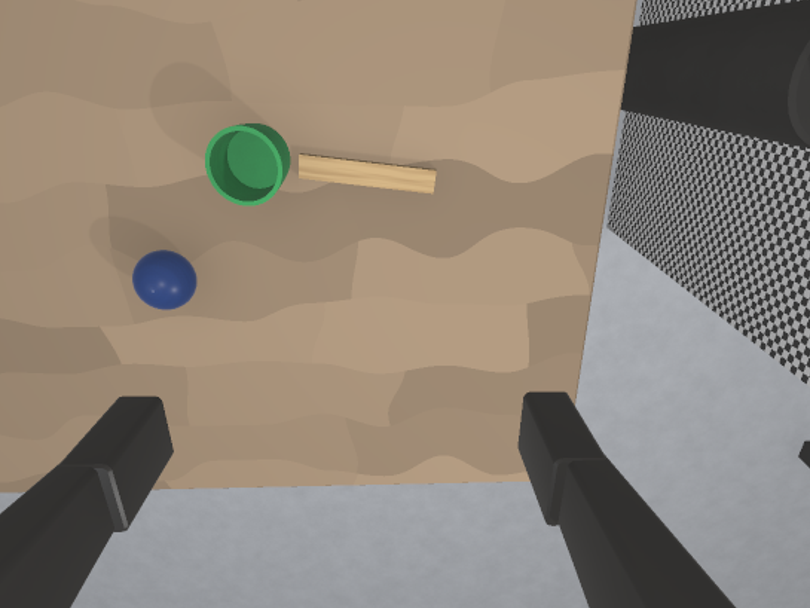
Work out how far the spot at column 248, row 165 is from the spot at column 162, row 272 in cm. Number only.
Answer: 9
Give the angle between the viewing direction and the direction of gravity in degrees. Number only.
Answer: 23
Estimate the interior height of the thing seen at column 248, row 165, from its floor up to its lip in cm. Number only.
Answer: 3
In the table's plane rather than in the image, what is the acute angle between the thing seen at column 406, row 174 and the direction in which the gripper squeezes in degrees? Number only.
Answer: 7
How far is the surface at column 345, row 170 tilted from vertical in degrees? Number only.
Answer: 90
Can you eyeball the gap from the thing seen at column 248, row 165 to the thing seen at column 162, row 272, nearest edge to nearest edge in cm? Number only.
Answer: 6
